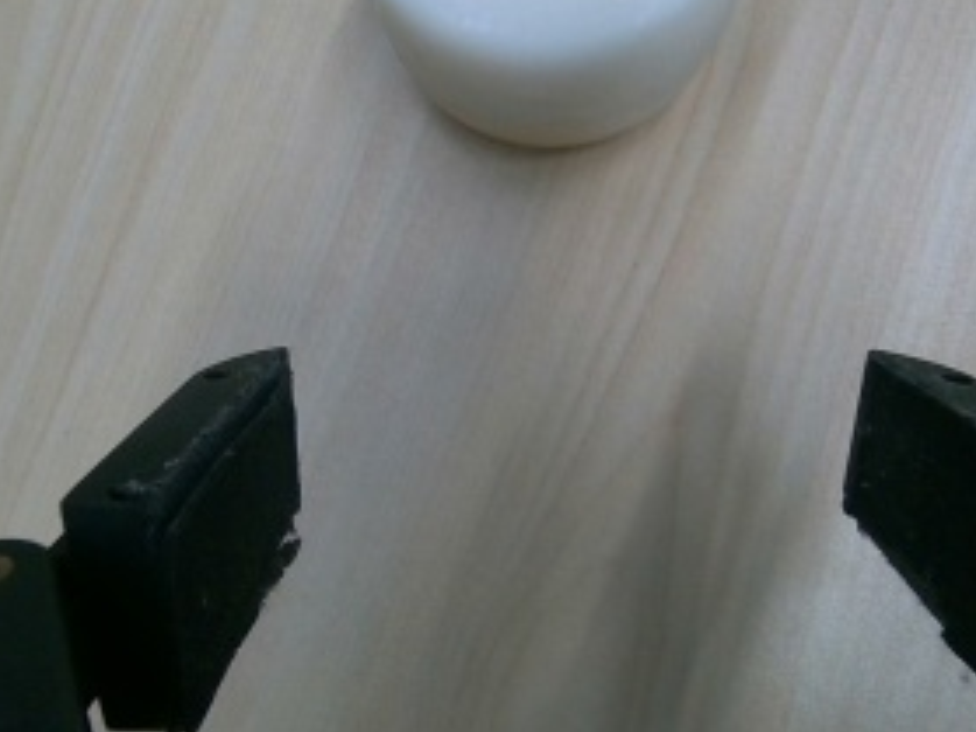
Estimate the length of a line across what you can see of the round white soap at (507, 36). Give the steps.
Physical span ≈ 5.4 cm
Opposite edges: (390, 36), (715, 36)
Apparent span = 715 - 390 = 325 px
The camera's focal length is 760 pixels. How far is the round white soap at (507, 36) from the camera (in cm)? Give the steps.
Depth = focal length * physical span / apparent span = 760 * 5.4 / 325 = 12.6 cm
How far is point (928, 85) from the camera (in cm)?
14.2
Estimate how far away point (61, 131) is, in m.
0.168
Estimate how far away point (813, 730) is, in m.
0.134
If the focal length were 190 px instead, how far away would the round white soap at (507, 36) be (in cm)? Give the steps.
Depth = focal length * physical span / apparent span = 190 * 5.4 / 325 = 3.2 cm
